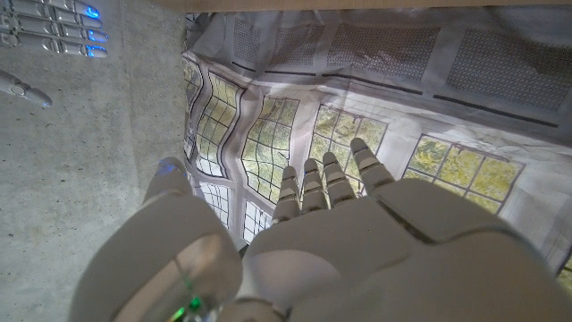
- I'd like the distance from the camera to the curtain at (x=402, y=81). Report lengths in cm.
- Roughly 40.9 cm.
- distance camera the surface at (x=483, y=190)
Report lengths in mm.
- It's roughly 368 mm from the lens.
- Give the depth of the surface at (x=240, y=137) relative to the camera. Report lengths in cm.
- 67.7 cm, roughly.
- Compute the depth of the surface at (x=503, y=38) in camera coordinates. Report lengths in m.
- Depth: 0.348 m.
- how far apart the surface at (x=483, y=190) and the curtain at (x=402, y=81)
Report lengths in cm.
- Around 24.0 cm.
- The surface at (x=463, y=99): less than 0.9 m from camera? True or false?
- true
